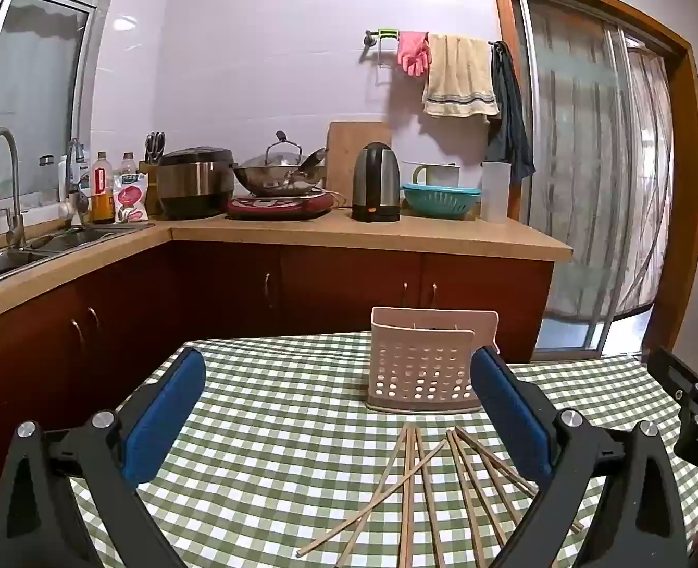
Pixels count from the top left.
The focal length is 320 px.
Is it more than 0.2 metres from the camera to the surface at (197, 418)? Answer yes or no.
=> Yes
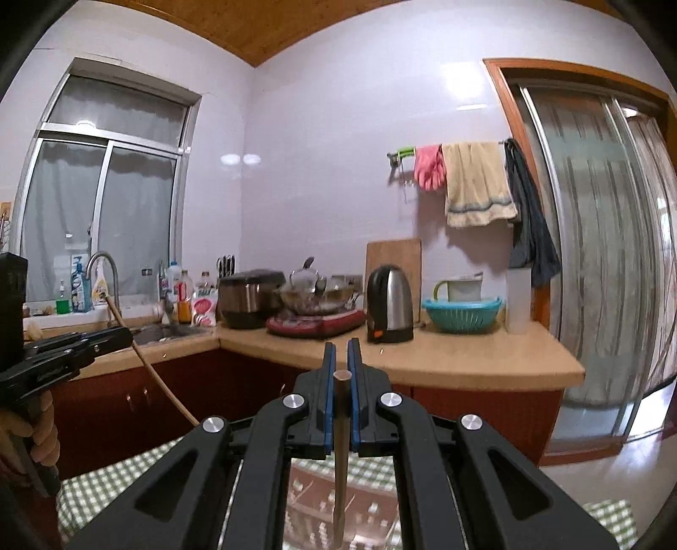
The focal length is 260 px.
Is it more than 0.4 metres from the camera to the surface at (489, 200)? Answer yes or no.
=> Yes
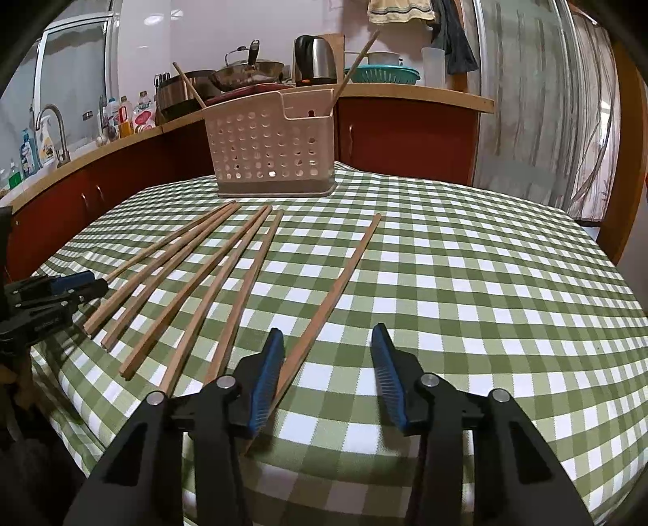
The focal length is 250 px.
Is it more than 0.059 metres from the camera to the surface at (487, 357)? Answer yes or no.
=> Yes
